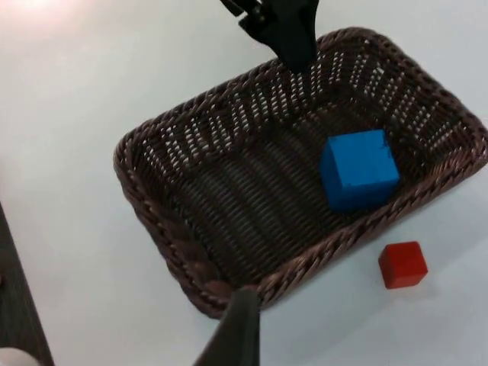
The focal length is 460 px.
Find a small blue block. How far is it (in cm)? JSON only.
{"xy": [360, 174], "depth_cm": 38.7}
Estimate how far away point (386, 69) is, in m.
0.462
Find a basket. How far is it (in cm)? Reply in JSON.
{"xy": [219, 175], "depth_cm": 45.0}
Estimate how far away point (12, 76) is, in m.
0.524
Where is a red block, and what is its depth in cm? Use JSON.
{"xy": [402, 262], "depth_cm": 38.4}
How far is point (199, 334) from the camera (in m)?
0.381
